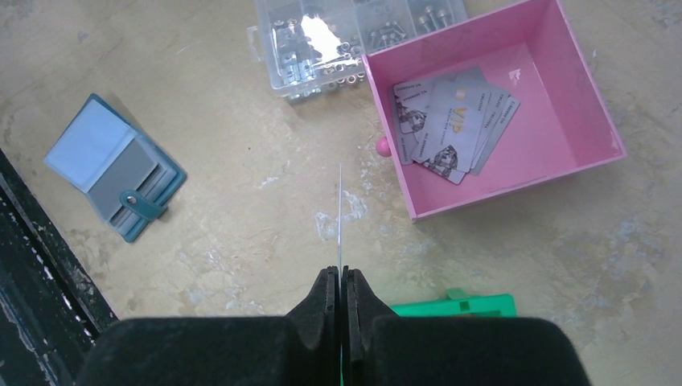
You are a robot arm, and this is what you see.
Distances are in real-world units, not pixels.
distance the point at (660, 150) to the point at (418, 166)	22 centimetres
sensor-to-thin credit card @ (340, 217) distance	36 centimetres
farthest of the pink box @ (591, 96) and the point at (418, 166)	the point at (418, 166)
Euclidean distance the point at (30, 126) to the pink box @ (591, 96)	63 centimetres
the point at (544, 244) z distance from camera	33 centimetres
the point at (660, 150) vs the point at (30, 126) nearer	the point at (660, 150)
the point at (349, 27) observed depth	35 centimetres
